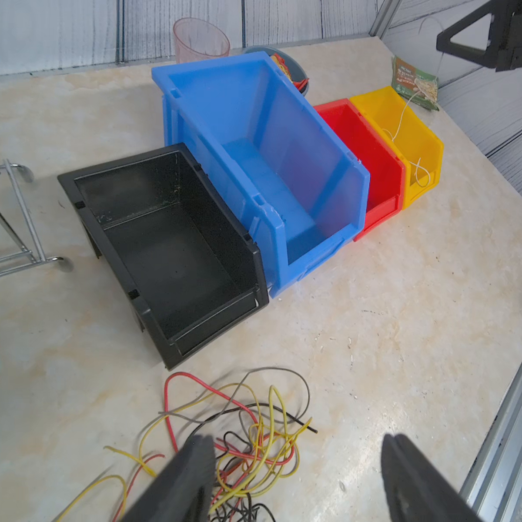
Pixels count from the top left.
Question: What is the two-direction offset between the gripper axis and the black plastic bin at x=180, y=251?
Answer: 125 mm left, then 39 mm down

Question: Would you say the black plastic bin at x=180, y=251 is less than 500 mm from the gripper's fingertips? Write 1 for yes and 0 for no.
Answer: 1

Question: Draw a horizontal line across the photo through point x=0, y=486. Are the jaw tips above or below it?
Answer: above

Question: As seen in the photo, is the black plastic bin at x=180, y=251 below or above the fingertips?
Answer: above

